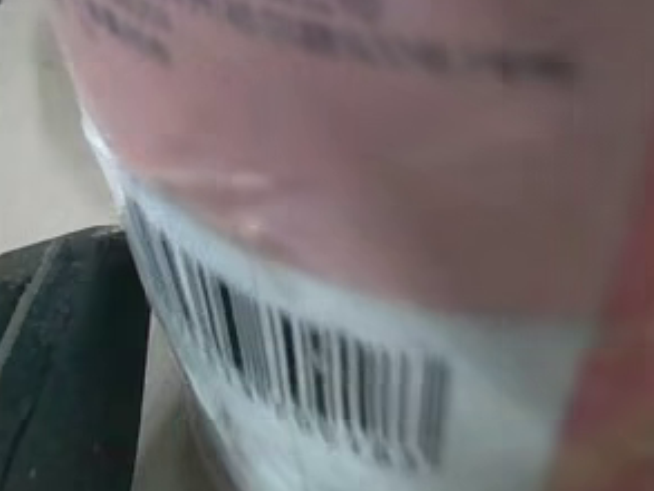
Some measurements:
**Is point (43, 135) farther from the camera than point (14, 311)?
(1) Yes
(2) No**
(1)

